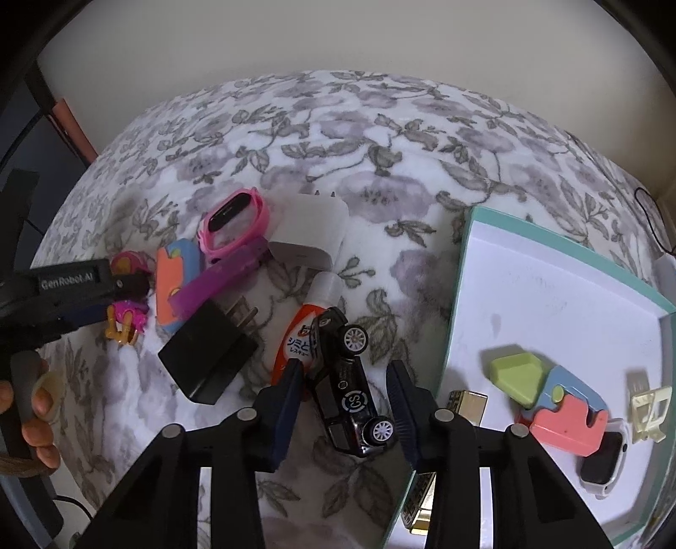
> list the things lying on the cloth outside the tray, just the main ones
toy car, glue-like bottle, black plug, white adapter, pink wristband, purple stick, colored blocks
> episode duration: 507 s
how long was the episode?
The episode lasted 507 s.
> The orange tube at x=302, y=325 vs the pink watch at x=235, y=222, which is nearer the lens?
The orange tube, I think.
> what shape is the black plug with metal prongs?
It's a boxy cube.
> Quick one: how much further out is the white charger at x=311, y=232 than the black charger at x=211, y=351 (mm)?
It's 24mm farther away.
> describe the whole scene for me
A black gripper reaches over a surface covered in patterned cloth, with a group of small objects lying on it. A tray on the right holds a few more items. Part of another black arm and some fingertips show at the left edge.
